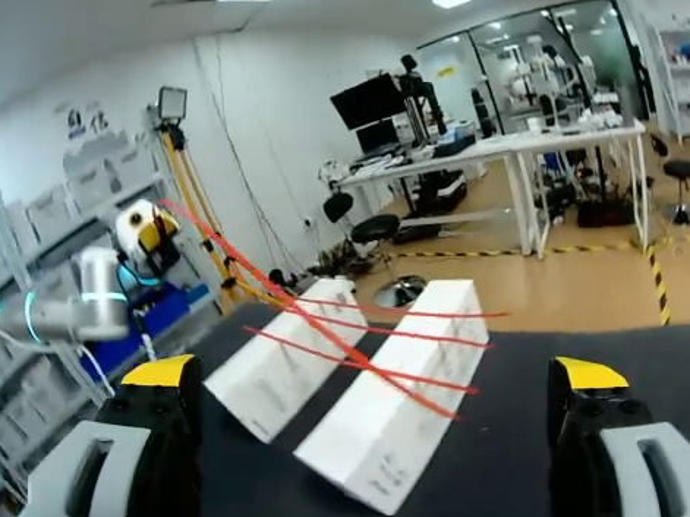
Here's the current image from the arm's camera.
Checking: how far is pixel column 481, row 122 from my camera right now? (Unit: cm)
Maybe 441.5 cm.
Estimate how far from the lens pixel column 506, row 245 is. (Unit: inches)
The depth is 79.2 in.
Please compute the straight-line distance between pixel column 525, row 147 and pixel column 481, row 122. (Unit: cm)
Around 369.1 cm, point to point.
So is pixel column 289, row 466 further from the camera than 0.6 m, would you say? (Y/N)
N.
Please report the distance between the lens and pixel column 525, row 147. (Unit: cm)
Roughly 137.8 cm from the viewpoint.
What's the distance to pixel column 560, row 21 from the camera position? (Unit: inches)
Close to 45.5 in.
